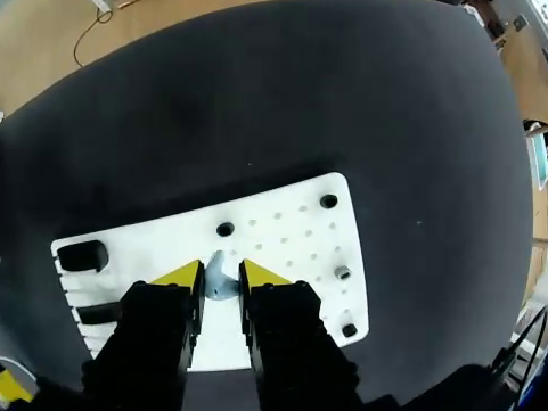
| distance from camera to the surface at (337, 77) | 18.7 cm |
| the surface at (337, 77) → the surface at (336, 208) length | 11.3 cm |
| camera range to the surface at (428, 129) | 19.4 cm |
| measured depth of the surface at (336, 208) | 18.6 cm |
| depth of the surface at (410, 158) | 19.5 cm |
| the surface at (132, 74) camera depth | 17.8 cm |
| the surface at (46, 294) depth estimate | 18.6 cm |
